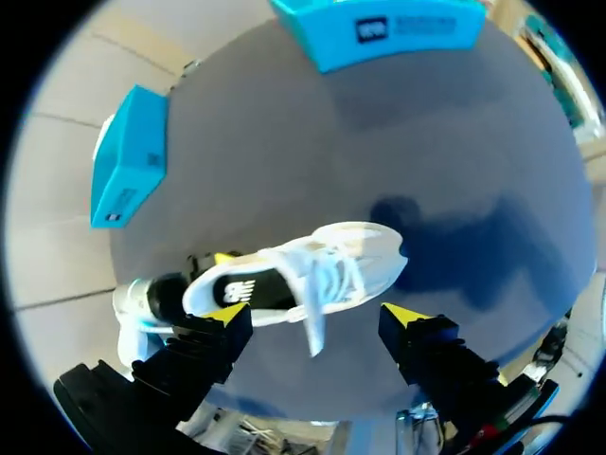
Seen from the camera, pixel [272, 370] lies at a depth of 309 millimeters.
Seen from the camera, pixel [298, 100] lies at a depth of 277 millimeters.
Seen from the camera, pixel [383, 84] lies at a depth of 242 millimeters.
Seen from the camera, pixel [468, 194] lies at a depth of 222 millimeters.
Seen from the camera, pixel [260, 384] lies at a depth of 319 millimeters.
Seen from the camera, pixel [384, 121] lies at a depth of 247 millimeters.
